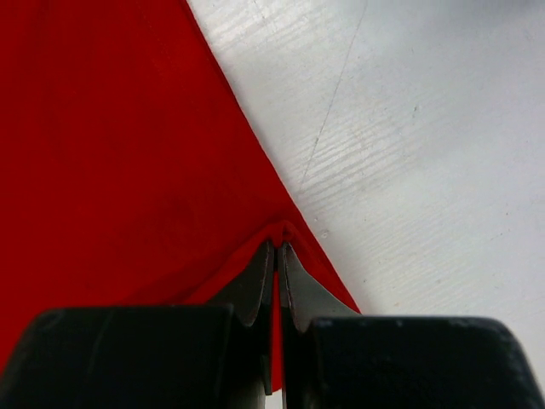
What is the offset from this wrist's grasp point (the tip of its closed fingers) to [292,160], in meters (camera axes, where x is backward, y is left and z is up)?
(-0.014, -0.008, 0.042)

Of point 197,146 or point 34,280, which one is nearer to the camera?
point 197,146

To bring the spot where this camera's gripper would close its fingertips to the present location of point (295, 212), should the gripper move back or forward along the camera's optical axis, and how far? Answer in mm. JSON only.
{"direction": "forward", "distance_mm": 22}

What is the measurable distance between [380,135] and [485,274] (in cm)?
11.0

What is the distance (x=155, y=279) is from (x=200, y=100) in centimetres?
9.9

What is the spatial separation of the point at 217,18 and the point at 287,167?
0.071 meters

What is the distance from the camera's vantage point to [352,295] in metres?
0.194

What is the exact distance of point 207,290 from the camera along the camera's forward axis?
0.186 m

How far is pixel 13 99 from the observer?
14.5cm

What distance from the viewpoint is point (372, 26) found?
0.473 ft

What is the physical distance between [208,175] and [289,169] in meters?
0.039

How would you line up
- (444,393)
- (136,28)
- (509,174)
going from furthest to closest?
(509,174), (136,28), (444,393)

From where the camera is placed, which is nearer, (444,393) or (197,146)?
(444,393)

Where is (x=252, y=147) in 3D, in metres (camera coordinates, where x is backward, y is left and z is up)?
(-0.158, 0.013, 0.029)

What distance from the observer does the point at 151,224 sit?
172 millimetres

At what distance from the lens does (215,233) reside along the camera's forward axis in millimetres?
175

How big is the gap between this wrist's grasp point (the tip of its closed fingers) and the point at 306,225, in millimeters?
32

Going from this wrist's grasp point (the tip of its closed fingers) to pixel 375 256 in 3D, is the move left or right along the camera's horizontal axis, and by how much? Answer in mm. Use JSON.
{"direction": "right", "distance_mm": 55}

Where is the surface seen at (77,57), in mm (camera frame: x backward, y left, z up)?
(-140, 85, 64)

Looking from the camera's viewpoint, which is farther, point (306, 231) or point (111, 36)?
point (306, 231)

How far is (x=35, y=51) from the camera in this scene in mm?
138

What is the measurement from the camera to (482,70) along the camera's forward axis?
0.154 metres

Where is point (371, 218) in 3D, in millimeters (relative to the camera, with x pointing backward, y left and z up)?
(-177, -49, -5)

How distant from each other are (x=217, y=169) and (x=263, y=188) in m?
0.024

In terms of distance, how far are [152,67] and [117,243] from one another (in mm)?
90

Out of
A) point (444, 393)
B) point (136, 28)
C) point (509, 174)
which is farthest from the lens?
point (509, 174)

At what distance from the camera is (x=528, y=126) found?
0.165 meters
